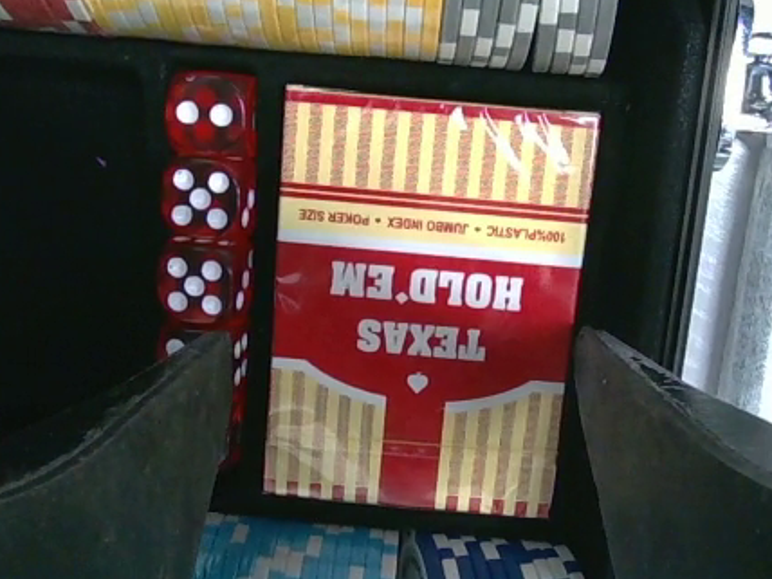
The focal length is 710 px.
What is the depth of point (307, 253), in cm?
14.9
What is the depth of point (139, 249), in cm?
16.5
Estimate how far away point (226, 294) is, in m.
0.152
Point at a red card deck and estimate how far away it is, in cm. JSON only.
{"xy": [431, 217], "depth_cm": 14.7}
